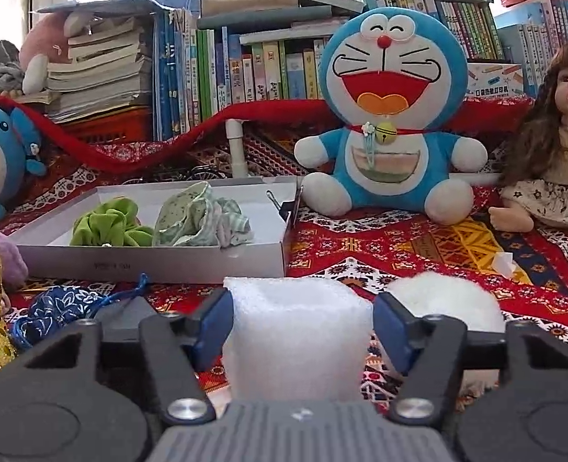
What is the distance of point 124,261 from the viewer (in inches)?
12.34

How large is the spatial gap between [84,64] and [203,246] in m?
0.464

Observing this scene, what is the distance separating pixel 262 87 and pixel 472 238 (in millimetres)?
403

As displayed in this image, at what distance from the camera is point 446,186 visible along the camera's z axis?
1.277 ft

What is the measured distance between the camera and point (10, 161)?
529 mm

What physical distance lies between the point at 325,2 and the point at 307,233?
1.264 feet

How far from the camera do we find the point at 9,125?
1.734 feet

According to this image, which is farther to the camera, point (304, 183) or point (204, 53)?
point (204, 53)

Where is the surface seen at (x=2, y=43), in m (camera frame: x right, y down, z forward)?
(-0.628, -0.393, 0.616)

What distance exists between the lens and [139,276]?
318 millimetres

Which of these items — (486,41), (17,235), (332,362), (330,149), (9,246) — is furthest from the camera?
(486,41)

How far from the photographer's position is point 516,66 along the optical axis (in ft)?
1.643

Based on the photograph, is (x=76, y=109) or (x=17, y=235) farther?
(x=76, y=109)

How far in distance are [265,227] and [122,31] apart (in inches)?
17.24

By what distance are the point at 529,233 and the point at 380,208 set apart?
18.3cm

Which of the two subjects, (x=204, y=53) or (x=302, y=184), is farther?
(x=204, y=53)

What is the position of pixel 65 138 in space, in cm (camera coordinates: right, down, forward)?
(-35.5, -14.2, 54.8)

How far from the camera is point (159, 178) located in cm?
60.1

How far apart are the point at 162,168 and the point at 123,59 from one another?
0.190m

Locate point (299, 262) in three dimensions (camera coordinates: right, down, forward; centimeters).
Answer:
(1.3, 2.8, 33.8)

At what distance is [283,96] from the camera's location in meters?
0.599

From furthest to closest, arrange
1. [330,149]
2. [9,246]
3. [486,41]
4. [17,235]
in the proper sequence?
[486,41] > [330,149] > [17,235] > [9,246]

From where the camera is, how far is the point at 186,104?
587 mm
